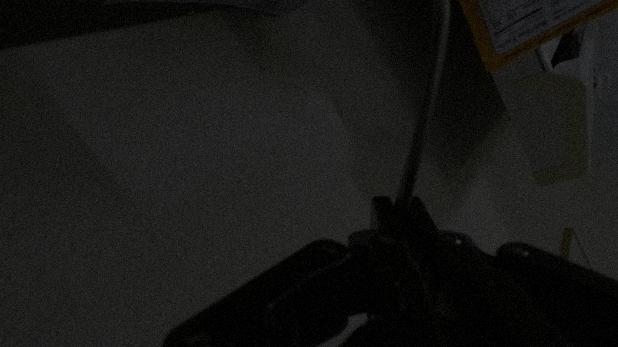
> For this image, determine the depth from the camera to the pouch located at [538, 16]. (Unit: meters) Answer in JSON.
{"value_m": 0.37}
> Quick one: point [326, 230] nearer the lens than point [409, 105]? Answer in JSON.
{"value": true}
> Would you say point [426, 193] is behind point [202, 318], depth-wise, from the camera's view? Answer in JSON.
{"value": true}
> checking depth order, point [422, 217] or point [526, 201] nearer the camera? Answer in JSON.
{"value": "point [422, 217]"}
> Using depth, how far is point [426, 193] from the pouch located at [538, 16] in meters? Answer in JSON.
{"value_m": 0.35}
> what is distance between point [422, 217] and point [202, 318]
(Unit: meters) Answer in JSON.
{"value_m": 0.09}
